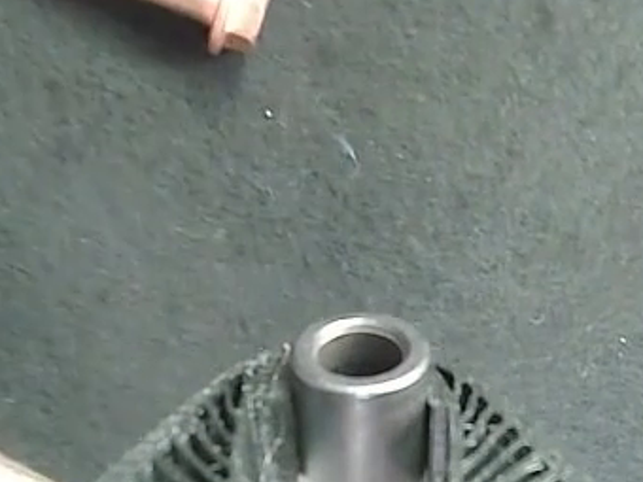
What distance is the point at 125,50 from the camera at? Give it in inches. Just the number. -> 7.8
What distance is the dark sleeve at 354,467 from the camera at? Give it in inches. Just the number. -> 4.7
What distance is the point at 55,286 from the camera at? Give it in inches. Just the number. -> 7.7
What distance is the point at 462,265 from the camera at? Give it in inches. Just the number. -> 8.6
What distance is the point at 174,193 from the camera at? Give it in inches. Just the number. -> 7.9
